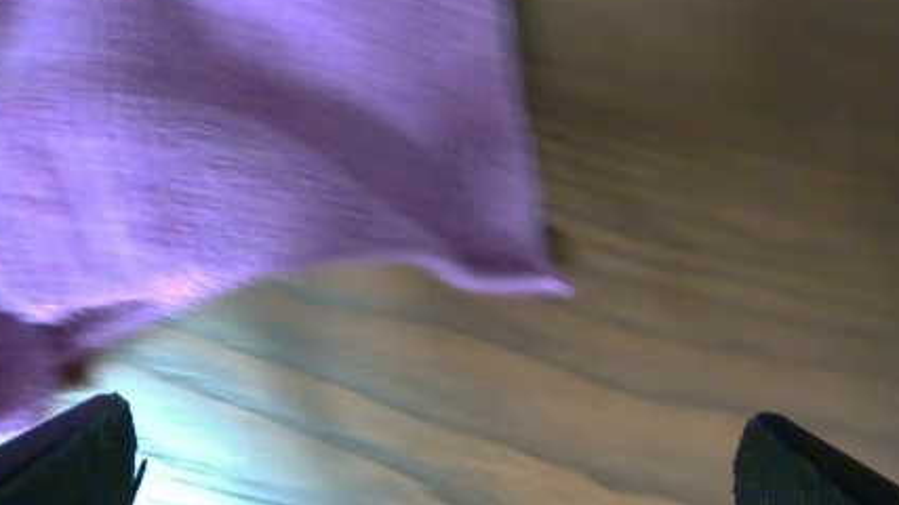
Is the purple cloth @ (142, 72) further left than the gripper is?
a. Yes
b. No
a. Yes
What is the depth gap between the gripper fingertips and the purple cloth, along the approach direction only?
a. 17.9 cm
b. 8.5 cm
b. 8.5 cm
How far above or below the gripper's pointing line is the purple cloth in the wrist camera image?
a. down: 3.4 cm
b. up: 3.4 cm
b. up: 3.4 cm
